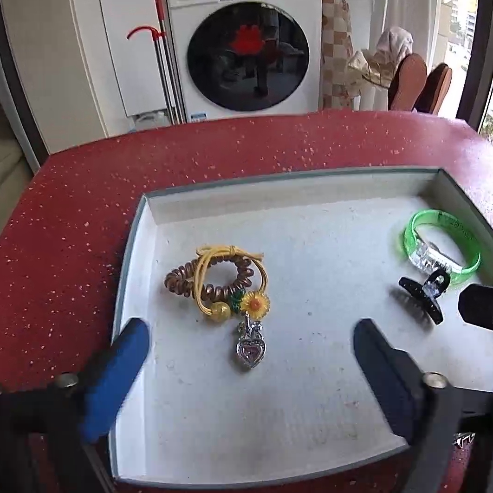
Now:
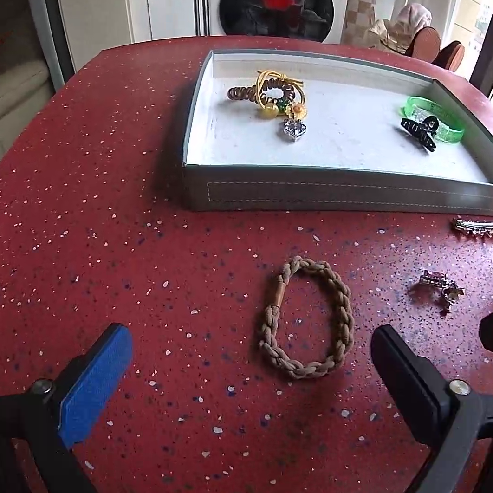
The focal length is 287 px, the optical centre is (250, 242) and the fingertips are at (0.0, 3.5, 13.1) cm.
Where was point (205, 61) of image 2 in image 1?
[139, 210]
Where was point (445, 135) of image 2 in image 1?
[455, 280]
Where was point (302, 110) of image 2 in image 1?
[262, 303]
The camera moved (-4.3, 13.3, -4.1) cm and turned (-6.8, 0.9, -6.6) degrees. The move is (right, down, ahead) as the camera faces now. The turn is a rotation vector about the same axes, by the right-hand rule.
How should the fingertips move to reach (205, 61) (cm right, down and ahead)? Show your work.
Match in image 1: (139, 210)
Lens distortion: too large to triangulate
Depth ≈ 23.9 cm
Right of the camera ≈ -4.4 cm
Down from the camera ≈ -17.8 cm
Offset = (right, down, depth) - fingertips = (-4.4, -17.8, 23.9) - (0.0, 3.5, 13.1) = (-4.4, -21.3, 10.8) cm
Between the fingers? no
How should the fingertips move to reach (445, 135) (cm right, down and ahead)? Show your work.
Match in image 1: (455, 280)
Lens distortion: too large to triangulate
Depth ≈ 22.7 cm
Right of the camera ≈ 19.8 cm
Down from the camera ≈ -10.9 cm
Offset = (right, down, depth) - fingertips = (19.8, -10.9, 22.7) - (0.0, 3.5, 13.1) = (19.8, -14.4, 9.6) cm
Between the fingers? no
